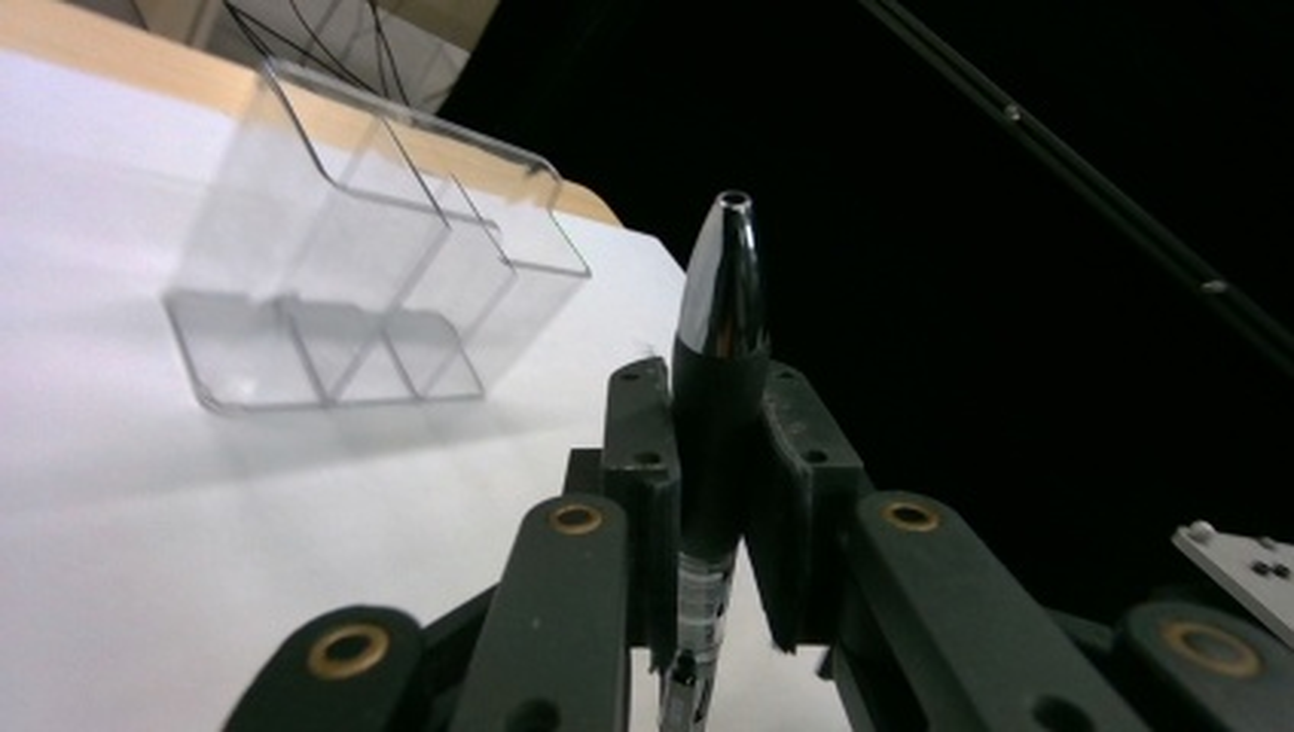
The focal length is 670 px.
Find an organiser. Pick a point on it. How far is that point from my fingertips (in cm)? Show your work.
Where the fingertips would meet: pixel (702, 410), depth ~ 11.4 cm
Organiser: pixel (383, 266), depth ~ 21.3 cm
Ahead = object depth - fingertip depth = 21.3 - 11.4 = 9.9 cm
Right of the fingertips ~ -9.4 cm
Down from the fingertips ~ -4.0 cm
Straight-line distance = sqrt(ahead**2 + right**2 + down**2) = sqrt(9.9**2 + (-9.4)**2 + (-4.0)**2) = 14.2 cm
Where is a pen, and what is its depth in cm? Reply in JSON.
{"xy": [721, 340], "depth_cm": 8.5}
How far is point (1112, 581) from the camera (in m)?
1.023
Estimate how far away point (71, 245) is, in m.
0.231
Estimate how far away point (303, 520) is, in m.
0.220
